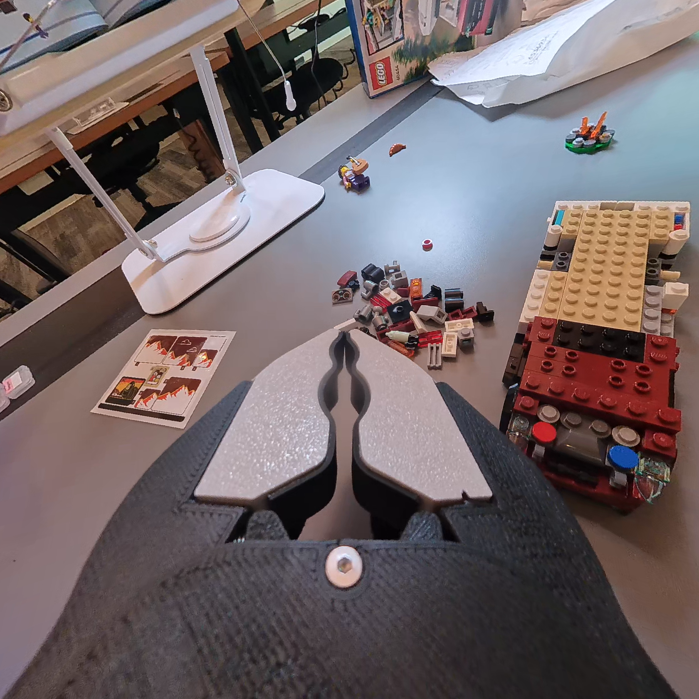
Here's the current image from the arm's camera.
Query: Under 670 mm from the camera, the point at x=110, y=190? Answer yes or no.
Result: no
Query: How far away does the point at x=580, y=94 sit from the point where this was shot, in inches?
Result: 12.4 in, roughly.
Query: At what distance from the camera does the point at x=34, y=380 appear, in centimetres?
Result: Depth: 28.8 cm.
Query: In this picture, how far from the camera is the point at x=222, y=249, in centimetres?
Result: It's about 32.6 cm away.
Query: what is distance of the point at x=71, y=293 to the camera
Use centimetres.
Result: The camera is 37.4 cm from the point at x=71, y=293.
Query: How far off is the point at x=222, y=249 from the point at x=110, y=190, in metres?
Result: I'd say 1.861 m.
